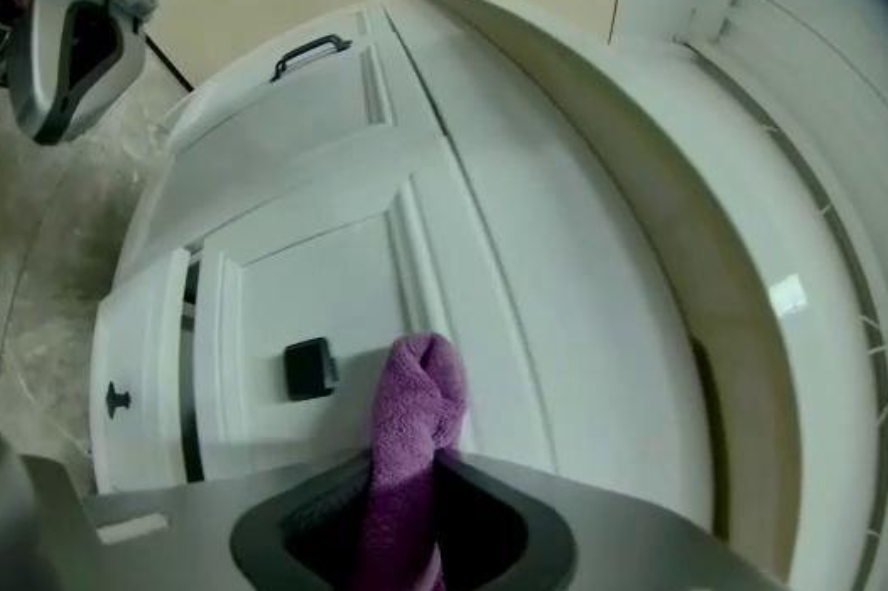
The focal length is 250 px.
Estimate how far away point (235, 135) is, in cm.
23.3
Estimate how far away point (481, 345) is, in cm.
11.9
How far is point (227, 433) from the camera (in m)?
0.137
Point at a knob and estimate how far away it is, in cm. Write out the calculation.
Pixel: (309, 367)
Endpoints: (303, 342), (315, 400)
Size in the image = sqrt((315 - 303)^2 + (400 - 342)^2) = 59 px
Real size: about 3.0 cm
Distance = focal length * real size / size in the image = 250 * 3.0 / 59 = 12.7 cm
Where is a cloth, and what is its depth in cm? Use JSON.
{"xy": [407, 488], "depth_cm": 8.4}
